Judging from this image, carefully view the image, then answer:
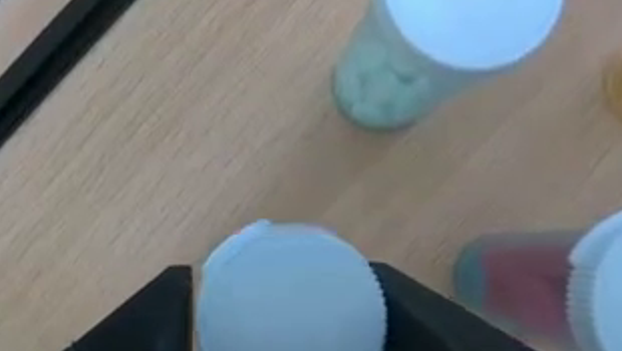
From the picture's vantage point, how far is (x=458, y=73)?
0.10 metres

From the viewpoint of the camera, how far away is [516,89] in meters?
0.16

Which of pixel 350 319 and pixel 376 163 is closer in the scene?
pixel 350 319

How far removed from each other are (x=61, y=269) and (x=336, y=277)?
0.08m

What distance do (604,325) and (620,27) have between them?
0.10 metres

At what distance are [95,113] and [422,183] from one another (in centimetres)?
7.9

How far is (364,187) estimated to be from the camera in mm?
156

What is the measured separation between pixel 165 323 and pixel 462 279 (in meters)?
0.09

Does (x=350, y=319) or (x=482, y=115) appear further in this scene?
(x=482, y=115)

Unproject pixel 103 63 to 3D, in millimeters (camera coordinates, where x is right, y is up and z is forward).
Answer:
(-49, 26, 147)

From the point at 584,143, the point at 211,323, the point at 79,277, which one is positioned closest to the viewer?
the point at 211,323

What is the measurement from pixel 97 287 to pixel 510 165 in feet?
0.33

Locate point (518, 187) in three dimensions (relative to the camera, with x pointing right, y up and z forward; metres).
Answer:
(0.048, -0.003, 0.162)

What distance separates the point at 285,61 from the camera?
0.508 ft

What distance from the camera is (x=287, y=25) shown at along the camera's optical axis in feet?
0.51

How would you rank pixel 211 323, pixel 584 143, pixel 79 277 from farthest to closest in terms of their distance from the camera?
pixel 584 143
pixel 79 277
pixel 211 323

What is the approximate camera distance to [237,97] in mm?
152

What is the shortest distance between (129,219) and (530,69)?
0.335 ft

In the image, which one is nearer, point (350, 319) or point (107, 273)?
point (350, 319)

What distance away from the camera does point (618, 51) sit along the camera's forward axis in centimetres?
16.9

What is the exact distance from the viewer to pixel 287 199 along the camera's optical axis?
15.3cm

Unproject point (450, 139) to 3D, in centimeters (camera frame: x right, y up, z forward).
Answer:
(3.2, 0.9, 16.1)

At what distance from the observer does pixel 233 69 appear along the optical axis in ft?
0.50
